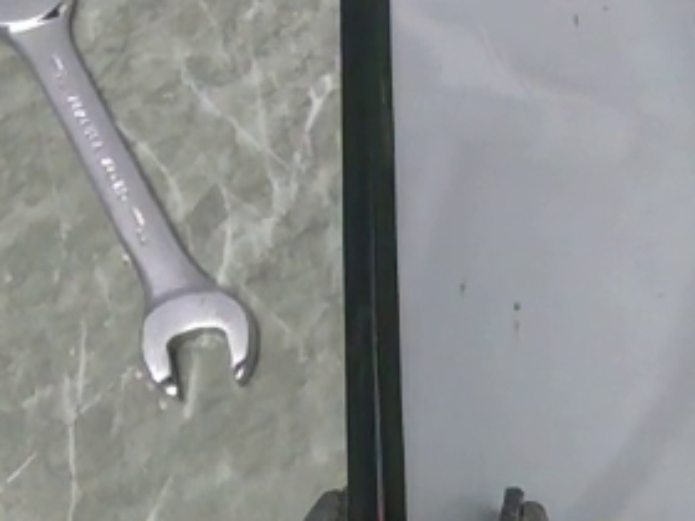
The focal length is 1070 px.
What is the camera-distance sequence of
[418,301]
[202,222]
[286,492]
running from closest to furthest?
[418,301] → [286,492] → [202,222]

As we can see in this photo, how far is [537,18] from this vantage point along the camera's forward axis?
0.635 ft

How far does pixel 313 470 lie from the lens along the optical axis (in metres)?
0.396

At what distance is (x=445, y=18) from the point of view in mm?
165

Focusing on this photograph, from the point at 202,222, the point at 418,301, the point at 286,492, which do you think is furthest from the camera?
the point at 202,222

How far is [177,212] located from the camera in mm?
444

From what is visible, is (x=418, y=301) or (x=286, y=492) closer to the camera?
(x=418, y=301)

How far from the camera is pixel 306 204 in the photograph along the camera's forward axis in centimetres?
43.9

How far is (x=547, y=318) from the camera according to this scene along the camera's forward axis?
0.167 metres

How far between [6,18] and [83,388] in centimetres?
16.7

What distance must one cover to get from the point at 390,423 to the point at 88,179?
347 mm

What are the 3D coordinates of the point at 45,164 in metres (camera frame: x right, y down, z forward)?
(-0.119, -0.037, 0.459)

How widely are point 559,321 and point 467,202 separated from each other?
2.8 cm

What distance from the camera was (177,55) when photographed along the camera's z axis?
47.2 centimetres

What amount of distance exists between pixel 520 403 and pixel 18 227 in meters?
0.335

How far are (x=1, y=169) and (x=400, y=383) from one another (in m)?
0.362

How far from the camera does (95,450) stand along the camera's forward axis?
0.410 m

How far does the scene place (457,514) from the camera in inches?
5.17

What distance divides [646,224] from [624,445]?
5.4 centimetres

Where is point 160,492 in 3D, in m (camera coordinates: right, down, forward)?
(-0.068, 0.086, 0.400)

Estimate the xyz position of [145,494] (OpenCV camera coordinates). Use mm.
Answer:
(-74, 87, 401)
